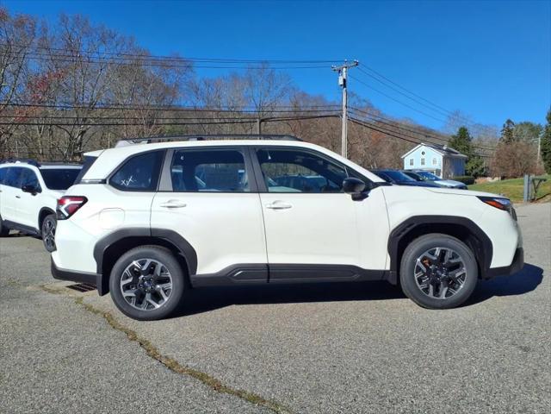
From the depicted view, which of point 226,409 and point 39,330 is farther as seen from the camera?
point 39,330

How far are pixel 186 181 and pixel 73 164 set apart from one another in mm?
6475

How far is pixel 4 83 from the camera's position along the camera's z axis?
1230 inches

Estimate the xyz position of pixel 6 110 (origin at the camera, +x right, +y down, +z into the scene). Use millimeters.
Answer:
(-19323, -6895, 31016)

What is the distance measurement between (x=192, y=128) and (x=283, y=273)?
43024mm

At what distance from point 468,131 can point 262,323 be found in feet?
266

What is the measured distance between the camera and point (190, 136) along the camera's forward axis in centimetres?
485

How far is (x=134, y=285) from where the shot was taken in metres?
4.36

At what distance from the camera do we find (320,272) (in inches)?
174

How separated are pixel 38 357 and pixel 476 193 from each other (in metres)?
4.56

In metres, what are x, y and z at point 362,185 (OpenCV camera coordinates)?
(0.88, -0.22, 4.36)

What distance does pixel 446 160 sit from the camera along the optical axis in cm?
7225

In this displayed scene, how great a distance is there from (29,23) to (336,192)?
119 ft

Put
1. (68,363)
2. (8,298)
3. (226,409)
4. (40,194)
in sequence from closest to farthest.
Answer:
(226,409)
(68,363)
(8,298)
(40,194)

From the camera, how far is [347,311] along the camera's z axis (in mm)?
4621

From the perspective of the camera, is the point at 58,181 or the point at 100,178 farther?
the point at 58,181

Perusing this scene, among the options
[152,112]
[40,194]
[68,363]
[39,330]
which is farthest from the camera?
[152,112]

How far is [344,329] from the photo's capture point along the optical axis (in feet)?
13.5

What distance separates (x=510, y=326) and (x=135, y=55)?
137 feet

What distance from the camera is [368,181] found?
4.56m

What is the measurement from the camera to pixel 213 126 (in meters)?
45.9

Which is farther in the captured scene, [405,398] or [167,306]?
[167,306]

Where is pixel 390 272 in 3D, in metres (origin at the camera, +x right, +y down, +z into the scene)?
(1.20, 0.68, 4.52)
